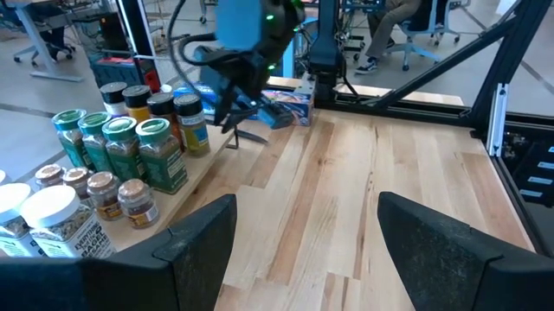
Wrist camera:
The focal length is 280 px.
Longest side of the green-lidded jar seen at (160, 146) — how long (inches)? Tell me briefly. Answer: The physical length of the green-lidded jar seen at (160, 146) comes to roughly 4.5 inches.
